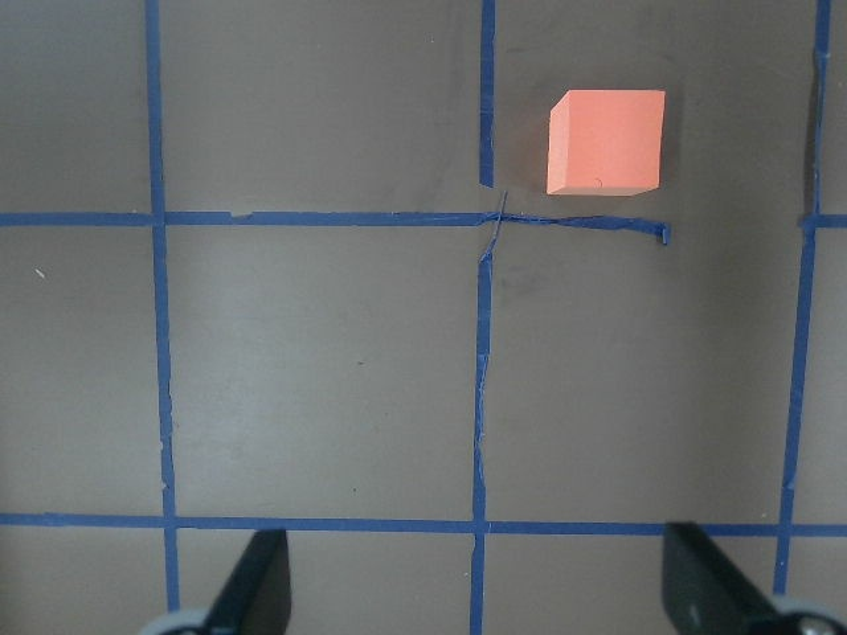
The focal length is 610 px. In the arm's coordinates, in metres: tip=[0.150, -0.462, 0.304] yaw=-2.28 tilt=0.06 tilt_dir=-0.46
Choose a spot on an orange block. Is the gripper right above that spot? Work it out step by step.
Orange block: pixel (610, 142)
Where the gripper would land: (451, 374)
Error right in the picture ~ 0.103 m
Error up in the picture ~ 0.157 m
Picture right, in the arm's axes = (cos(yaw), sin(yaw)) = (cos(-2.28), sin(-2.28)) = (-0.651, -0.759)
Picture up, in the arm's axes = (-sin(yaw), cos(yaw)) = (0.759, -0.651)
Move = error right * picture right + error up * picture up = 0.103 * (-0.651, -0.759) + 0.157 * (0.759, -0.651) = (0.052, -0.180) m
Target = tip + move = (0.150, -0.462) + (0.052, -0.180) = (0.202, -0.642) m
Length of the move = sqrt(0.052**2 + (-0.180)**2) = 0.187 m
Lined up (within 0.02 m)? 0.187 >= 0.02, so no
